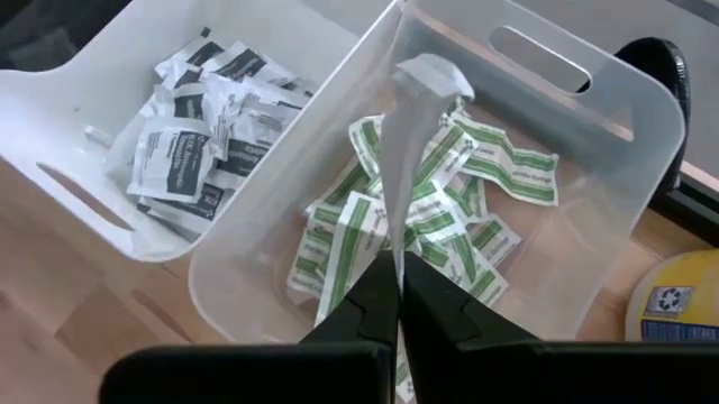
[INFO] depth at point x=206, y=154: 20.1 cm.
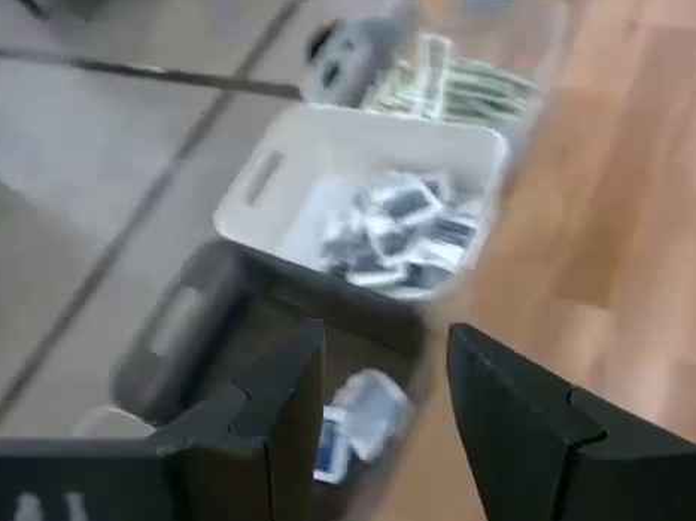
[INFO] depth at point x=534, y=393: 7.2 cm.
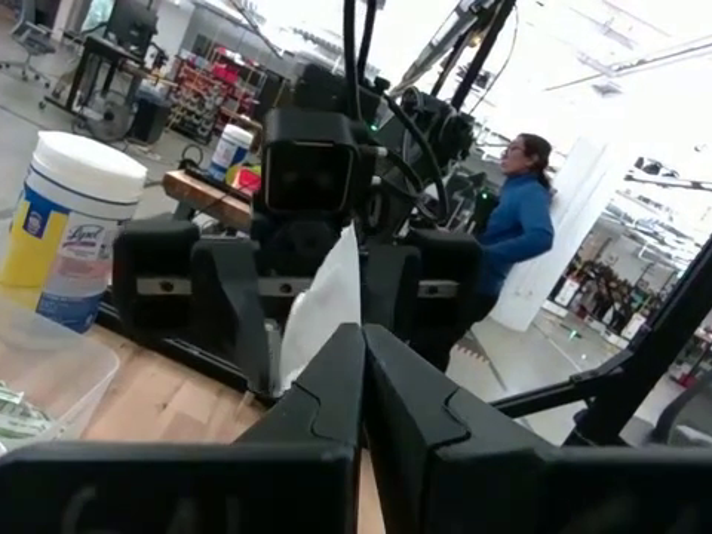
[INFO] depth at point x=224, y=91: 492.5 cm.
